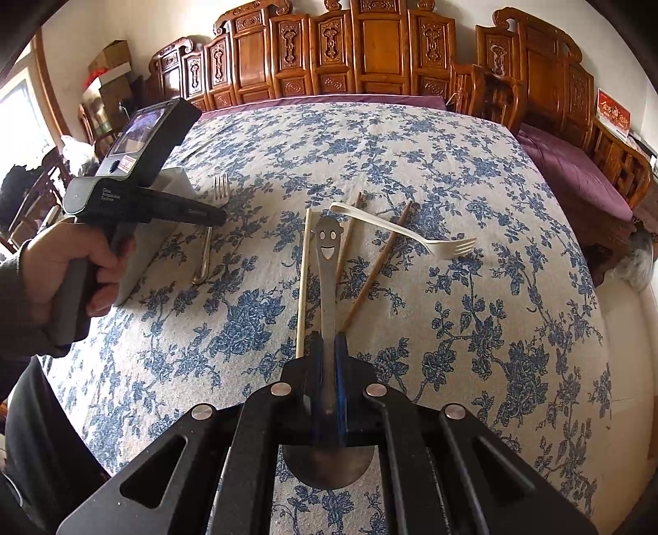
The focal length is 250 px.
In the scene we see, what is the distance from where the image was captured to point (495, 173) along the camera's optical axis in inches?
11.68

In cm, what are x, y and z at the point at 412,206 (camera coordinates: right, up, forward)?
(9.4, 7.9, 26.2)

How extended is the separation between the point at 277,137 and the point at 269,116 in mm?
176

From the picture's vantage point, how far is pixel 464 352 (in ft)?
0.535

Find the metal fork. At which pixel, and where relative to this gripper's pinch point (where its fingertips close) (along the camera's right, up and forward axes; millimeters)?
[205,255], offset (-135, 61, 125)

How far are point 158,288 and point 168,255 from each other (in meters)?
0.049

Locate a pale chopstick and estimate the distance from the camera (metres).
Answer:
(303,280), 0.216 metres

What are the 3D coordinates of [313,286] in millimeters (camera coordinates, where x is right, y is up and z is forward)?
(-11, -7, 214)

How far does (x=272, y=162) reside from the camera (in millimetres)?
359

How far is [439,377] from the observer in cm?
15.6

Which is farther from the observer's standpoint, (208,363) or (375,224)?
(375,224)

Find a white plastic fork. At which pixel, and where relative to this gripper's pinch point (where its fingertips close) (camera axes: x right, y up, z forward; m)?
(403, 233), offset (0.069, 0.078, 0.095)

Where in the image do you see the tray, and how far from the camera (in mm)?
(179, 183), 284 mm

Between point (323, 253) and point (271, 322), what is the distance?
0.260 ft

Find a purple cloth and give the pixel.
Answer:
(576, 173)

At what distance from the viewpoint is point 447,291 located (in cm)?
19.5

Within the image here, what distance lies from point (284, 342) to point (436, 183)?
25.9 cm

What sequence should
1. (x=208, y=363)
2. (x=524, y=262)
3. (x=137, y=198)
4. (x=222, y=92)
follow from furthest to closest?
(x=222, y=92), (x=524, y=262), (x=208, y=363), (x=137, y=198)

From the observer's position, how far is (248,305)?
21.0cm

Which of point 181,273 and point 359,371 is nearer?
point 359,371

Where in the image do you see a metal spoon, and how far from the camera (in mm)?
[327, 255], 158 mm

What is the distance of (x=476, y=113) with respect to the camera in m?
0.497

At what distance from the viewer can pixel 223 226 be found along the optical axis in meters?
0.279
